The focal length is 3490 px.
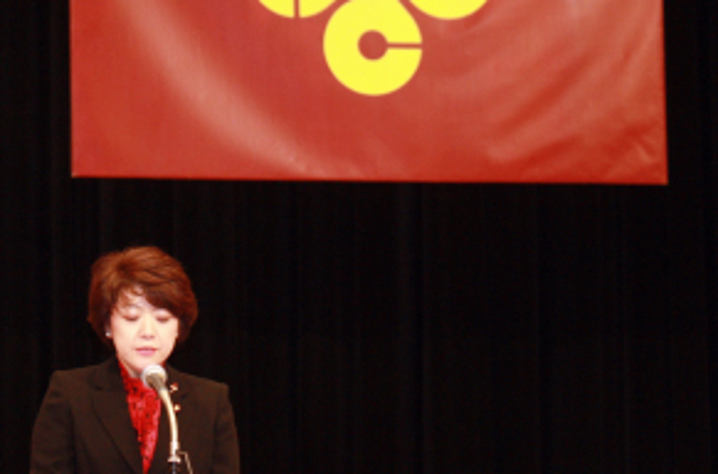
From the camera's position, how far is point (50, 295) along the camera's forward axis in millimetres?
9902

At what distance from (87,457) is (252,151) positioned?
85.4 inches

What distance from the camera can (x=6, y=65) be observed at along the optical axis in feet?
32.8

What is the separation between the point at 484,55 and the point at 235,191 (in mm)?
2080

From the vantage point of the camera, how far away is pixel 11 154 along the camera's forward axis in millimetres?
9929

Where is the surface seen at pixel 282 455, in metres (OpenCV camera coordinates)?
(-0.22, 0.63, 9.98)

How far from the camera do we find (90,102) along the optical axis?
797cm

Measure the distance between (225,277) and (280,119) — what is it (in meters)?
1.96

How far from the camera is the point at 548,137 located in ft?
27.2

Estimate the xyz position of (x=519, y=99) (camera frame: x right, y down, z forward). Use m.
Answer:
(0.38, -0.32, 8.27)

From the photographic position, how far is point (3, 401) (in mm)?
9740

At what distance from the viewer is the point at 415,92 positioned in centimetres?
820

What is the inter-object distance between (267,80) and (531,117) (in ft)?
2.08

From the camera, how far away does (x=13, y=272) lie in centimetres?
986

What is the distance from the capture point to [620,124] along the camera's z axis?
834cm

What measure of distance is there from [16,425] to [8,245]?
20.7 inches

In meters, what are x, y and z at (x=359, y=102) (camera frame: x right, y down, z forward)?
(0.00, -0.32, 8.19)
